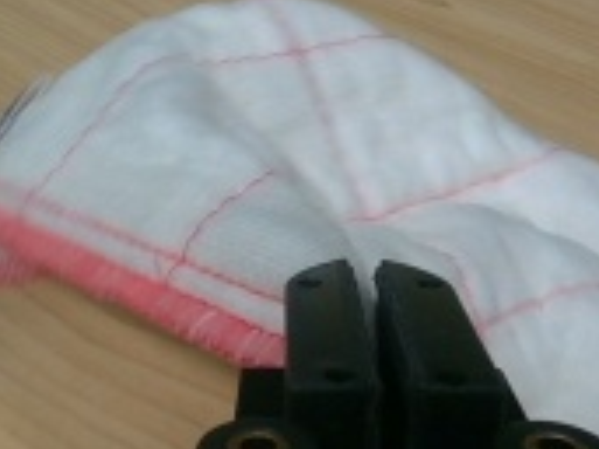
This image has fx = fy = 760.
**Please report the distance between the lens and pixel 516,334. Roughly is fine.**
171 millimetres

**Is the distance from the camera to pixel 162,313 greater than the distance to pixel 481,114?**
nope

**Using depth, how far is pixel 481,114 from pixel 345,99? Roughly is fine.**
38 millimetres

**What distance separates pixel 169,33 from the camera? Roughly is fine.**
218 millimetres

